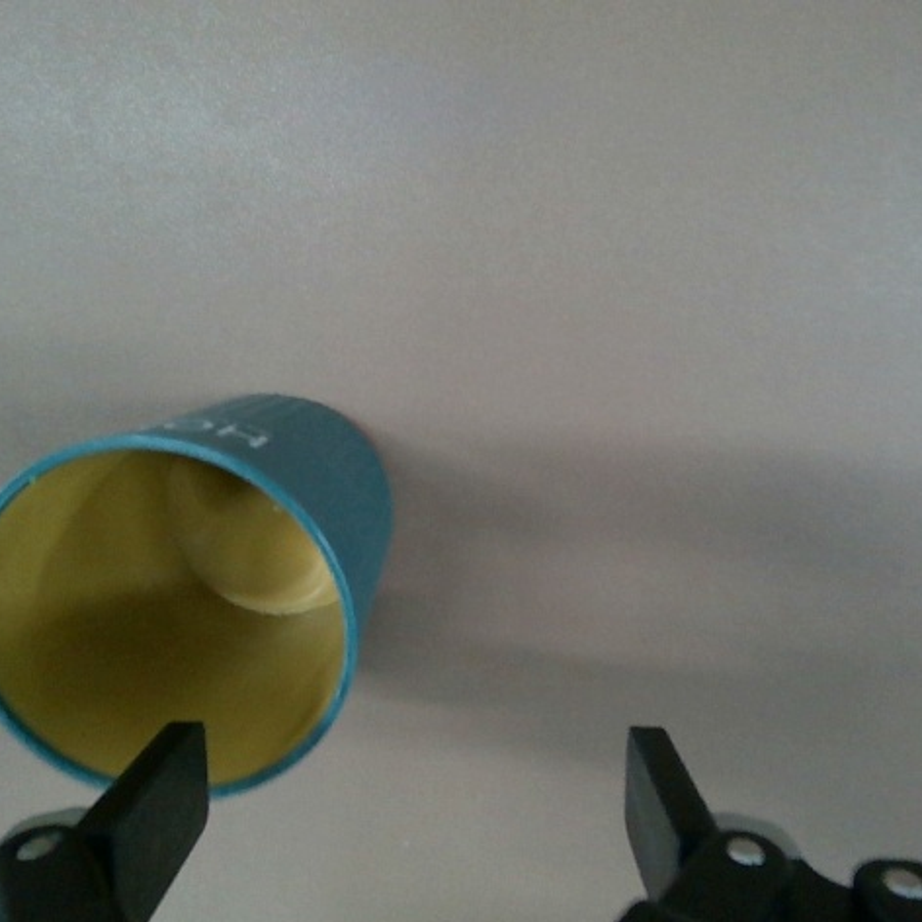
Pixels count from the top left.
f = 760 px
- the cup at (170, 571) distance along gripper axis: 8 cm
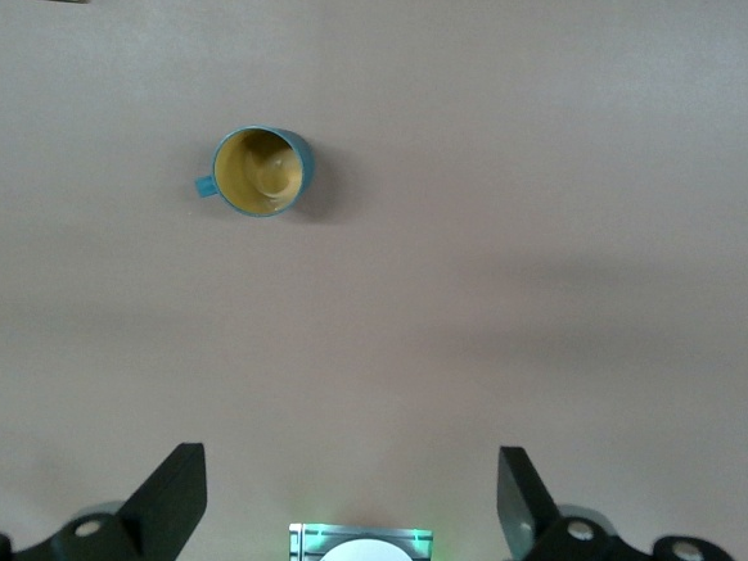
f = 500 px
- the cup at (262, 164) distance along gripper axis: 40 cm
